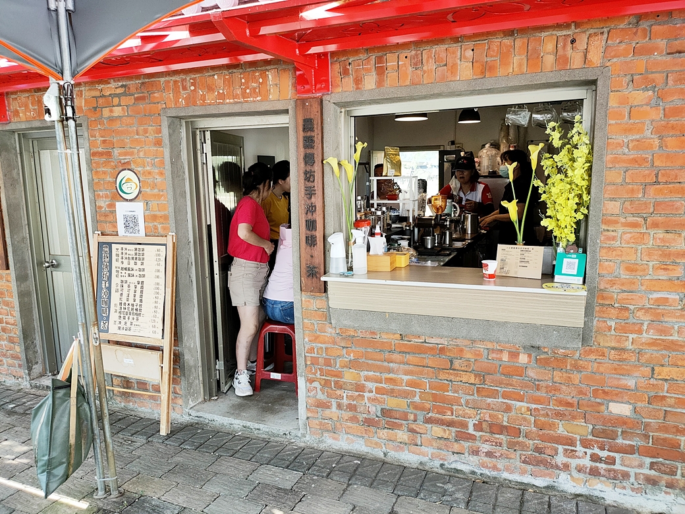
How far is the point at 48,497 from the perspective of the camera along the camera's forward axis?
319 centimetres

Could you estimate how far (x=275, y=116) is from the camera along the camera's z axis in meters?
3.62

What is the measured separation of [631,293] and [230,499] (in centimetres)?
264

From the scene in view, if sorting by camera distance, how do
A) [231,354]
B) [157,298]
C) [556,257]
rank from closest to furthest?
[556,257], [157,298], [231,354]

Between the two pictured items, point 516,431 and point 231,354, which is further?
point 231,354

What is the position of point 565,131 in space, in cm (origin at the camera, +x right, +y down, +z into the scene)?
(205, -115, 467)

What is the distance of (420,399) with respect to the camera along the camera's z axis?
11.0 feet

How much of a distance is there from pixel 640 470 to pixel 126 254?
3.77 metres

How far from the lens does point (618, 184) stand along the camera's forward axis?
8.87 ft

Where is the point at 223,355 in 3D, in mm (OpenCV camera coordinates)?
(-1057, 876, 4527)

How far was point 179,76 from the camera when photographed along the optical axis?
11.9 feet

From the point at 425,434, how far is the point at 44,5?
129 inches

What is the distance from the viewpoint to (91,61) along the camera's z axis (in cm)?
267

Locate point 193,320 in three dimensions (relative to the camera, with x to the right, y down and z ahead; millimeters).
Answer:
(-1207, 514, 4117)

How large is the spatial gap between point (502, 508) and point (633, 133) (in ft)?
7.22

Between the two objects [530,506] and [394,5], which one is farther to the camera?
[530,506]

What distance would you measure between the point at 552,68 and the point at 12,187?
4510 millimetres

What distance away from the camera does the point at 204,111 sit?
3.61 metres

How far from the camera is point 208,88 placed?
356 cm

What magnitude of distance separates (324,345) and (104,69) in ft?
8.31

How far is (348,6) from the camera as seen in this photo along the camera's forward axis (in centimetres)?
262

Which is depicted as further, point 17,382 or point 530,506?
point 17,382

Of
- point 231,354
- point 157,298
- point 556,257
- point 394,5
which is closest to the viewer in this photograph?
point 394,5
